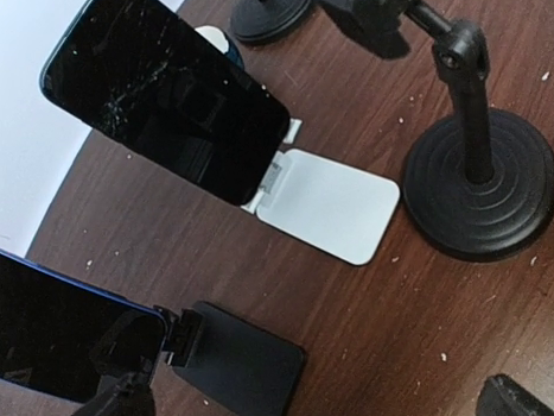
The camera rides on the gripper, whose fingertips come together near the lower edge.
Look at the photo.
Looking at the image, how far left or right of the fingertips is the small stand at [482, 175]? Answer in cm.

right by 10.6 cm

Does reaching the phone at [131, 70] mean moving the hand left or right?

left

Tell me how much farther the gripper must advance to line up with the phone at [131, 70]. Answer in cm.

12.2 cm

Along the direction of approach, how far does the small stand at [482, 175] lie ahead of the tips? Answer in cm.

16.2 cm

